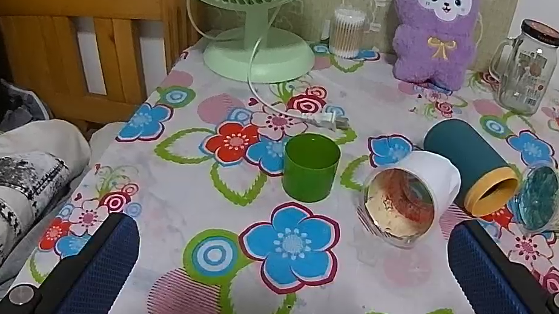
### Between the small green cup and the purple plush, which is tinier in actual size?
The small green cup.

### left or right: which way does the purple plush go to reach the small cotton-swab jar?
Left.

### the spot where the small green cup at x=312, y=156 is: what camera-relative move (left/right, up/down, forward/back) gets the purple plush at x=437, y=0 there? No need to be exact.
0.20 metres left, then 0.21 metres down, then 0.15 metres back.

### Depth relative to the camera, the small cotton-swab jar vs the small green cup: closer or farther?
Farther.

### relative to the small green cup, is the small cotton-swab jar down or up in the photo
Up.

